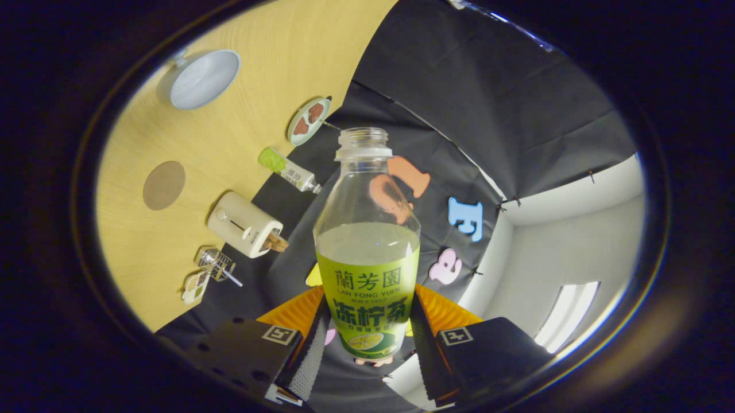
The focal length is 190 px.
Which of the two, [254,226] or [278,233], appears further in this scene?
[278,233]

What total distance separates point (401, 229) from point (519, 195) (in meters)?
1.49

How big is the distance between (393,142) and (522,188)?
1029 mm

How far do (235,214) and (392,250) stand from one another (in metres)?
0.46

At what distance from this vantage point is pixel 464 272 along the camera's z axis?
1.03 meters

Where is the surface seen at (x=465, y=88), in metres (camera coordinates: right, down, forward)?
(0.438, -0.655, 0.590)

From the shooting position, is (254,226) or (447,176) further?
(447,176)

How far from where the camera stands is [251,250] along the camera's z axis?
0.41m

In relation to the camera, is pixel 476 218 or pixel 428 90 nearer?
pixel 428 90

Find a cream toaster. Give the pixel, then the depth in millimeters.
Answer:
(244, 224), 400 millimeters

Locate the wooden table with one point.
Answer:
(229, 115)

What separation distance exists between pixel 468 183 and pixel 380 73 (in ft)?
2.88

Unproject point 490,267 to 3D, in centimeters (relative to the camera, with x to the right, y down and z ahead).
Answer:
(99.9, 55.6, 126.9)

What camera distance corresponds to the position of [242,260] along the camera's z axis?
0.58m

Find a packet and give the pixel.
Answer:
(195,287)

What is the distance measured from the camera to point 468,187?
102.1 cm

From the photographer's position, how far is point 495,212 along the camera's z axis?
3.772 feet

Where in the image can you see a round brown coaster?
[165,184]

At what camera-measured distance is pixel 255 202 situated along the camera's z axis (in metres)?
0.62

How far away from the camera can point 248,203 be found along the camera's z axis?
1.395 feet

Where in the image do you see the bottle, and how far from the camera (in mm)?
(367, 241), 90 mm

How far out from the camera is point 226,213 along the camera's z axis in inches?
14.13

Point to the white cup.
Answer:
(204, 79)
